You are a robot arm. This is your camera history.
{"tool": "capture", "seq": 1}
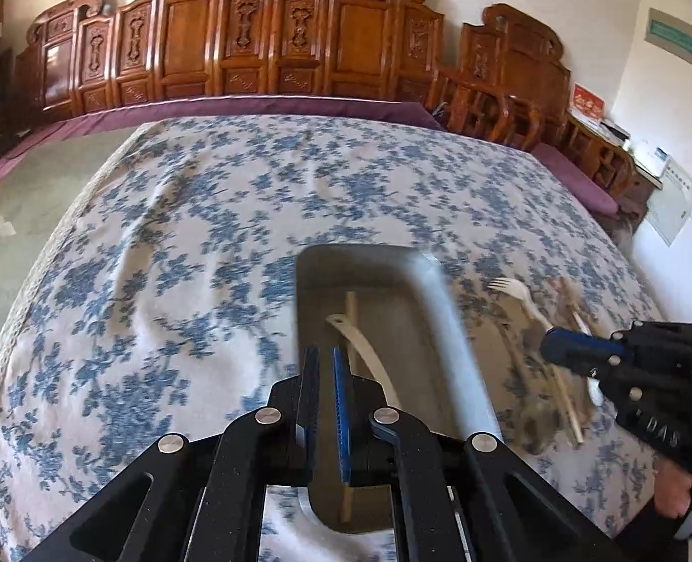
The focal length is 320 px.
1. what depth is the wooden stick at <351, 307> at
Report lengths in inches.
10.9 inches.
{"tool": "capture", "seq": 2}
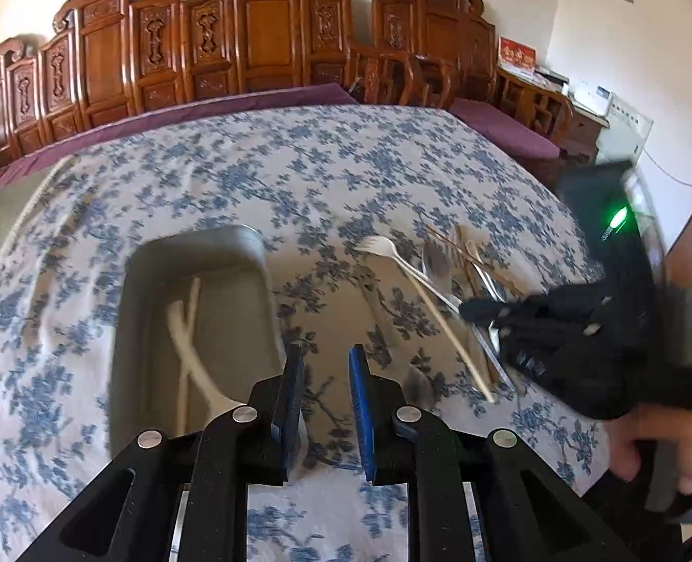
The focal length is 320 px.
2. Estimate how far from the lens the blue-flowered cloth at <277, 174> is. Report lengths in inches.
16.7 inches.
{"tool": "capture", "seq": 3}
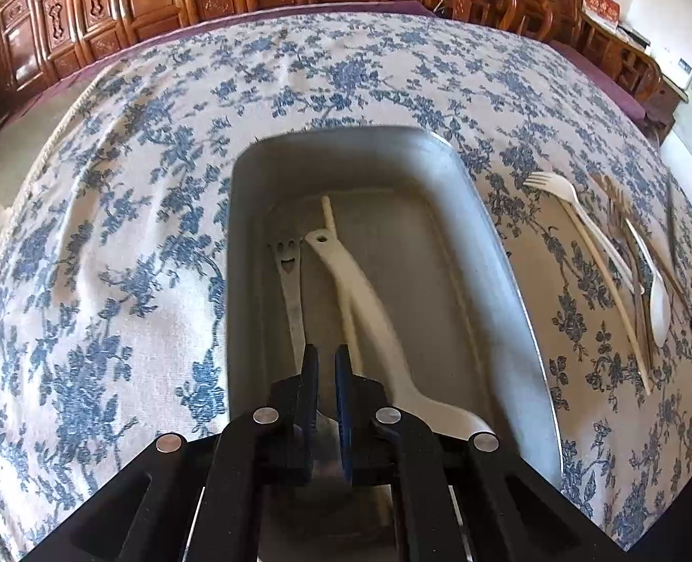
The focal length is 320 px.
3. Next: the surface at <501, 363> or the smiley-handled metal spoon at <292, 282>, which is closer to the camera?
The surface at <501, 363>.
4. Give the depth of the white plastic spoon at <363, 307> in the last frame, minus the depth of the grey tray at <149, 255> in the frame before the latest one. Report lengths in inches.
-3.7 inches.
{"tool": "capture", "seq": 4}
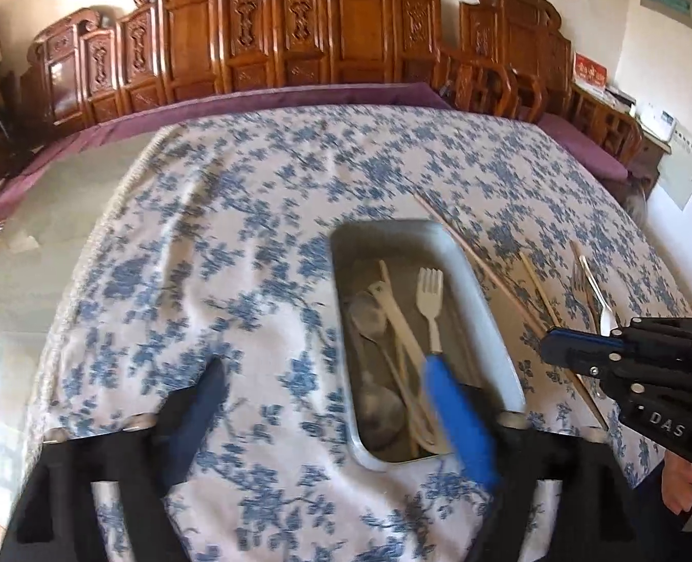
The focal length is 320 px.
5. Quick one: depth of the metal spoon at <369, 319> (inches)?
10.5 inches.
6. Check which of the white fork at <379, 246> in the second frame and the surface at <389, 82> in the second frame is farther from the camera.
The surface at <389, 82> in the second frame.
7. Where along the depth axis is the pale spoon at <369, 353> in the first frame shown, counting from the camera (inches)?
9.0 inches.
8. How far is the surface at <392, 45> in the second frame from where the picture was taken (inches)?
43.4 inches.
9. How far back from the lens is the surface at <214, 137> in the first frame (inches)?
19.0 inches.
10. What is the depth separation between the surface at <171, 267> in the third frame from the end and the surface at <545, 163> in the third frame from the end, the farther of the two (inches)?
29.8 inches.
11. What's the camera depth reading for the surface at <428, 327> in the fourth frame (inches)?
11.1 inches.
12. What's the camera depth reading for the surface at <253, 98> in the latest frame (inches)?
38.9 inches.
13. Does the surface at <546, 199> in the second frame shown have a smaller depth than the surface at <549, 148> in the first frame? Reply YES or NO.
YES.
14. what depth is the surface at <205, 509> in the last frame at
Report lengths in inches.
6.6 inches.
